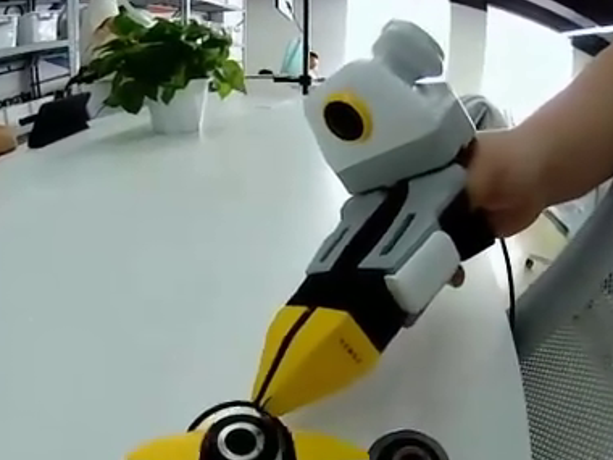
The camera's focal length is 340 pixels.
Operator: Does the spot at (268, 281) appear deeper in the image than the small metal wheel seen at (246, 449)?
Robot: yes
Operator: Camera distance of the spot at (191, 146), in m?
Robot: ~0.615 m
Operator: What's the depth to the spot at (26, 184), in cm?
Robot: ~45.1 cm
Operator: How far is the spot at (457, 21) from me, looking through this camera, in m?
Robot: ~4.145 m
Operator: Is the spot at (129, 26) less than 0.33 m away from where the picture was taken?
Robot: no
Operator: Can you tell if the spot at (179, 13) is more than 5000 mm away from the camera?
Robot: no
